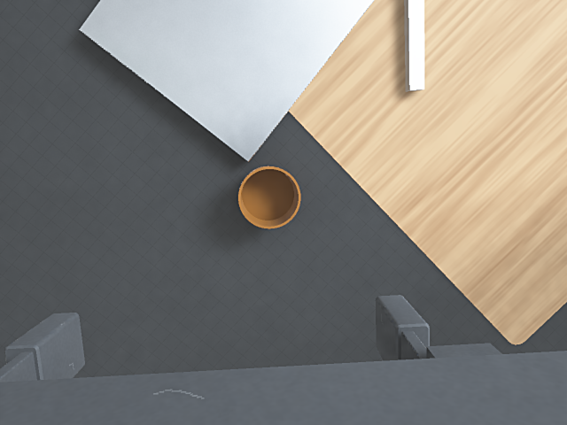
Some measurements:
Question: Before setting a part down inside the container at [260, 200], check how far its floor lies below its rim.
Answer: 2.1cm

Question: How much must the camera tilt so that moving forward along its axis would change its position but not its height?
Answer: 80°

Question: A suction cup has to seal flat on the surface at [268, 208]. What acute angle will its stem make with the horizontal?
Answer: 90°

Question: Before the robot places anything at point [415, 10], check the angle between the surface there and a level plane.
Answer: 0°

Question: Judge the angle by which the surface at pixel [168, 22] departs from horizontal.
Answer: 0°

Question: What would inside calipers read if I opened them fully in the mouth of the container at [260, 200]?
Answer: 4.1cm

